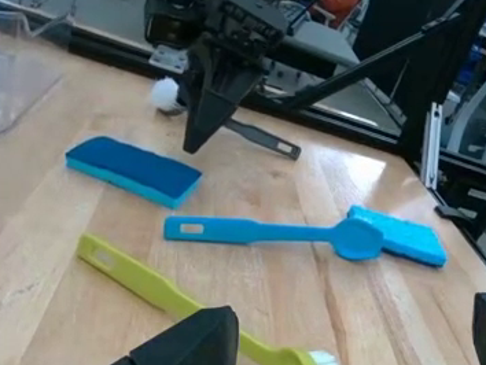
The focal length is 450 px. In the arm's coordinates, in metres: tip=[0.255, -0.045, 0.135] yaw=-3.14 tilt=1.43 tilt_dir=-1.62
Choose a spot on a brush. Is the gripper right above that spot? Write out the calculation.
Brush: at (257, 350)
Spot straight below the gripper: below the picture
Error right in the picture: about 0.003 m
Error up in the picture: about 0.112 m
Picture right, in the arm's axes = (cos(yaw), sin(yaw)) = (cos(-3.14), sin(-3.14)) = (-1.000, -0.002)
Picture up, in the arm's axes = (-sin(yaw), cos(yaw)) = (0.002, -1.000)
Move = error right * picture right + error up * picture up = 0.003 * (-1.000, -0.002) + 0.112 * (0.002, -1.000) = (-0.003, -0.112) m
Target = tip + move = (0.255, -0.045) + (-0.003, -0.112) = (0.252, -0.157) m
Distance to move = sqrt((-0.003)^2 + (-0.112)^2) = 0.112 m
Lined up (within 0.02 m)? 0.112 >= 0.02, so no
